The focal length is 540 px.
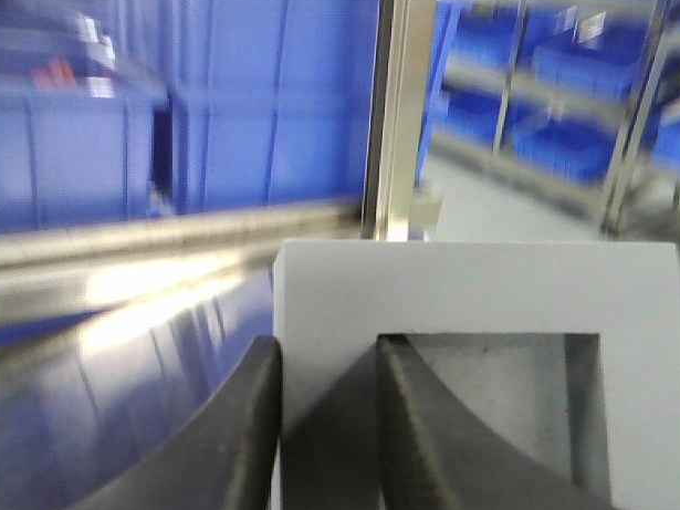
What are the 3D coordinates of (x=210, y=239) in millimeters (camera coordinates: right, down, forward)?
(-168, -20, 704)

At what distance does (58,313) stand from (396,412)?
58.1 cm

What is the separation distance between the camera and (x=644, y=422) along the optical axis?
4.68 inches

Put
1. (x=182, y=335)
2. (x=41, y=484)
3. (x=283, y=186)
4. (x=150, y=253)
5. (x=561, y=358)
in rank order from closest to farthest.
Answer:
(x=561, y=358)
(x=41, y=484)
(x=182, y=335)
(x=150, y=253)
(x=283, y=186)

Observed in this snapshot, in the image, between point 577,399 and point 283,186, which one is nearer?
point 577,399

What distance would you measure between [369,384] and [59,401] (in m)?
0.448

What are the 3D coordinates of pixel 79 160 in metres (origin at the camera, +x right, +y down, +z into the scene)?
(-0.298, -0.108, 0.619)

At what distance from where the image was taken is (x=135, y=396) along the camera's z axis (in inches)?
19.02

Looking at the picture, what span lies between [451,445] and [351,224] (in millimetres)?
745

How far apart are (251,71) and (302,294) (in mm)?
640

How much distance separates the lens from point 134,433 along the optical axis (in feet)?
1.464

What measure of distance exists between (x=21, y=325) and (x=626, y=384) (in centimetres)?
59.5

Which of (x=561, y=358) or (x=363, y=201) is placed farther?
(x=363, y=201)

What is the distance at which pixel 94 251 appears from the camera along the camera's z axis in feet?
2.044

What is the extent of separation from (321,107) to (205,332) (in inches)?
14.17

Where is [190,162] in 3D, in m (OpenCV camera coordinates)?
(-0.194, -0.121, 0.704)

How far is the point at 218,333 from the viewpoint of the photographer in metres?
0.577

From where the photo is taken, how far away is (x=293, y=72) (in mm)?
722

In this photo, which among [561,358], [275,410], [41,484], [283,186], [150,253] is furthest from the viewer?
[283,186]

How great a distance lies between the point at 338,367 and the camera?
0.112 m

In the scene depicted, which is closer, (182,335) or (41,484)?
(41,484)

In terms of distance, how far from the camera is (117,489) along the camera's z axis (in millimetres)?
65

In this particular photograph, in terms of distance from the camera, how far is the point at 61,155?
23.80 inches
